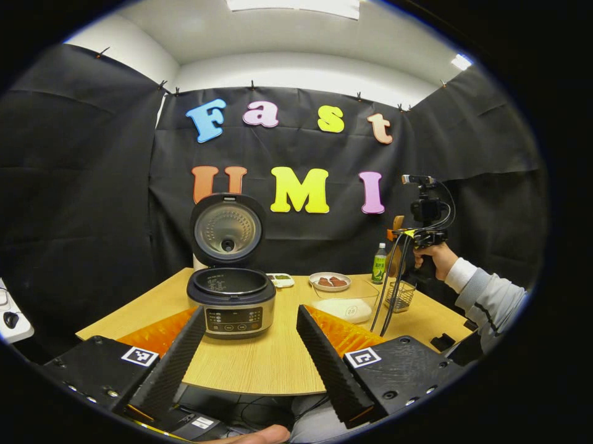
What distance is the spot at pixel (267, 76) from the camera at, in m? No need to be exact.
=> 1.08m.
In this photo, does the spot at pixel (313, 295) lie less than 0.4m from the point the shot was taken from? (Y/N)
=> N.
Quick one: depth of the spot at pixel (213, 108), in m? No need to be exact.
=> 1.00m.
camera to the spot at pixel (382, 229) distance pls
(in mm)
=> 1237mm.
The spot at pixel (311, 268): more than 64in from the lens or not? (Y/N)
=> N.
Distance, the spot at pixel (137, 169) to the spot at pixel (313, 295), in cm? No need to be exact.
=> 113cm.
